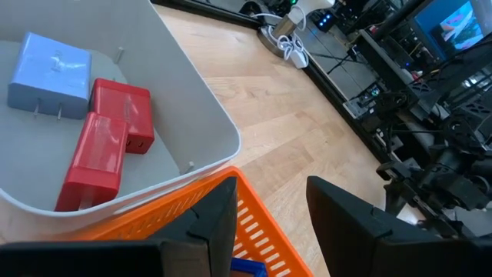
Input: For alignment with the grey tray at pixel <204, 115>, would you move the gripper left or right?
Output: That's left.
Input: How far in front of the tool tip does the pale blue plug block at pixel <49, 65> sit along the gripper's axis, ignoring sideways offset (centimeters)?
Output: 10.0 cm.
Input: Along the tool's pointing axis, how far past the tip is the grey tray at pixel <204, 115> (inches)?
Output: 4.3 in forward.
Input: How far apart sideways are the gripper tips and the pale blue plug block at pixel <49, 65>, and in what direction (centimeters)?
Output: Just about 16.2 cm to the left.
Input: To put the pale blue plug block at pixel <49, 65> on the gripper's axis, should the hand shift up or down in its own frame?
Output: Move the gripper up.
